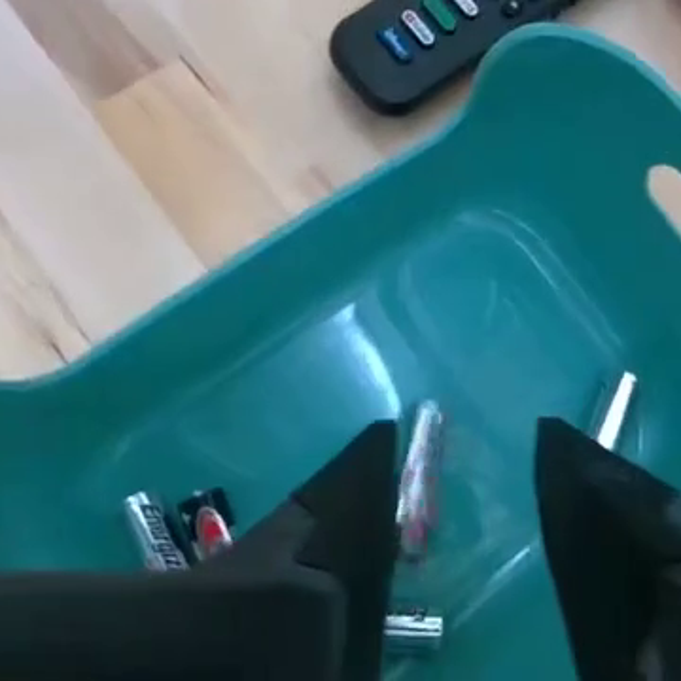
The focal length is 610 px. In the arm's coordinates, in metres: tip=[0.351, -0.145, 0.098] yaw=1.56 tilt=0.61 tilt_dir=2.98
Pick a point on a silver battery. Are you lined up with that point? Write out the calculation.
Silver battery: pixel (419, 460)
Where the gripper would land if it went straight down: (406, 468)
Offset right in the image: about 0.004 m
Offset up in the image: about 0.003 m
Image right, in the arm's axes = (cos(yaw), sin(yaw)) = (cos(1.56), sin(1.56)) = (0.011, 1.000)
Image up, in the arm's axes = (-sin(yaw), cos(yaw)) = (-1.000, 0.011)
Move = offset right * image right + offset up * image up = 0.004 * (0.011, 1.000) + 0.003 * (-1.000, 0.011) = (-0.003, 0.004) m
Target = tip + move = (0.351, -0.145) + (-0.003, 0.004) = (0.348, -0.141) m
Distance to move = sqrt((-0.003)^2 + 0.004^2) = 0.005 m
Lined up (within 0.02 m)? 0.005 < 0.02, so yes
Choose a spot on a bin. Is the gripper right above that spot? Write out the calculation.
Bin: pixel (17, 445)
Where the gripper would land if it went straight down: (406, 468)
Offset right in the image: about -0.103 m
Offset up in the image: about 0.004 m
Image right, in the arm's axes = (cos(yaw), sin(yaw)) = (cos(1.56), sin(1.56)) = (0.011, 1.000)
Image up, in the arm's axes = (-sin(yaw), cos(yaw)) = (-1.000, 0.011)
Move = offset right * image right + offset up * image up = -0.103 * (0.011, 1.000) + 0.004 * (-1.000, 0.011) = (-0.005, -0.103) m
Target = tip + move = (0.351, -0.145) + (-0.005, -0.103) = (0.346, -0.248) m
Distance to move = sqrt((-0.005)^2 + (-0.103)^2) = 0.103 m
Lined up (within 0.02 m)? 0.103 >= 0.02, so no
